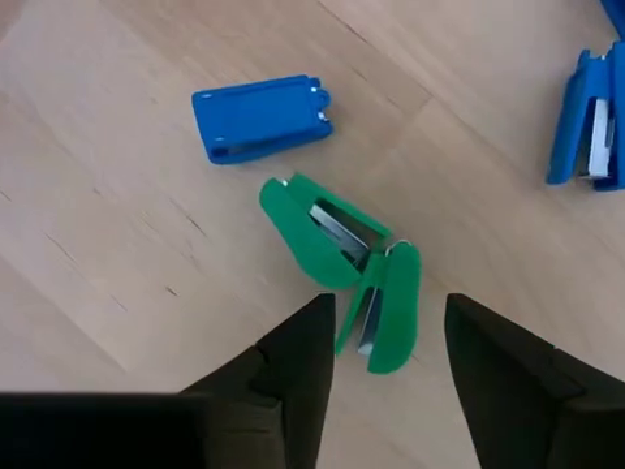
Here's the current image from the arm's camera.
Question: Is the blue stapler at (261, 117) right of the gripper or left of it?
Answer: It's left for the blue stapler at (261, 117).

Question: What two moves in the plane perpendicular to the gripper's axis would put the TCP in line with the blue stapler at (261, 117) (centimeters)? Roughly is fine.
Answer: It's 4 cm left and 5 cm up.

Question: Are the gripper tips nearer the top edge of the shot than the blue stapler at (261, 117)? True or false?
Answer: False.

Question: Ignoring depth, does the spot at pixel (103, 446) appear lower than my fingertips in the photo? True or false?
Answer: True.

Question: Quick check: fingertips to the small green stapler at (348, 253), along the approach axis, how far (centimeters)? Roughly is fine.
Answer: 2 cm ahead.

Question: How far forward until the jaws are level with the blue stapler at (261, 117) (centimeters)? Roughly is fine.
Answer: Around 3 cm to go.

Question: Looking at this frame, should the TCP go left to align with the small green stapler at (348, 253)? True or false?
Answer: True

